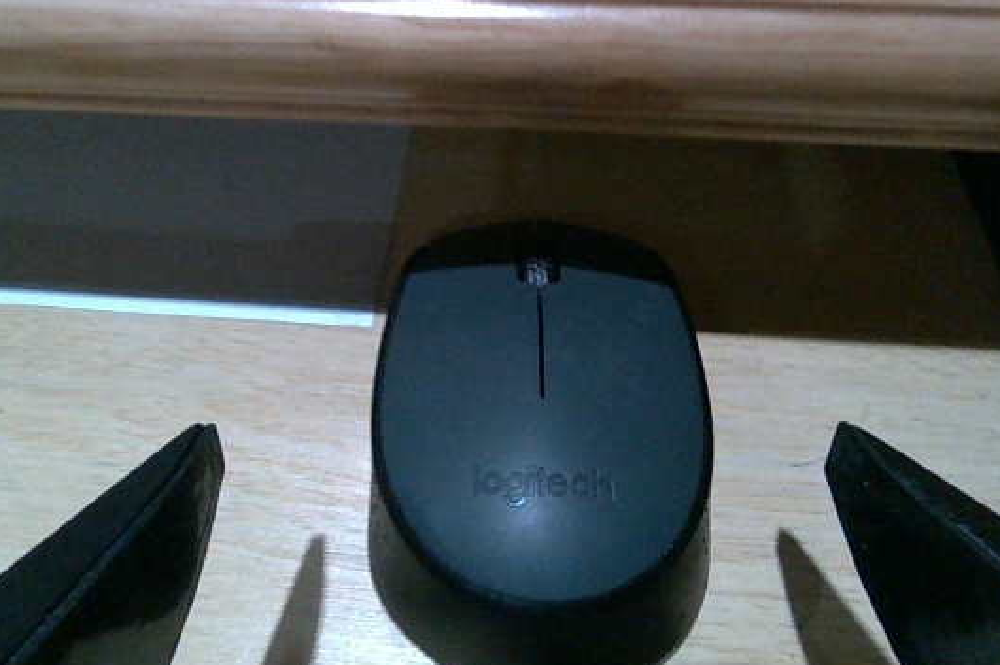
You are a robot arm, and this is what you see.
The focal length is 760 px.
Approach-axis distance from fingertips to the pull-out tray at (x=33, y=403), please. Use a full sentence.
Moving straight along its axis, the tool tip reaches the level of the pull-out tray at (x=33, y=403) after 5.0 cm.
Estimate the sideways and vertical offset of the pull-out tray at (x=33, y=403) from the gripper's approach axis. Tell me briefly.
It's 9.7 cm to the left and 3.4 cm down.
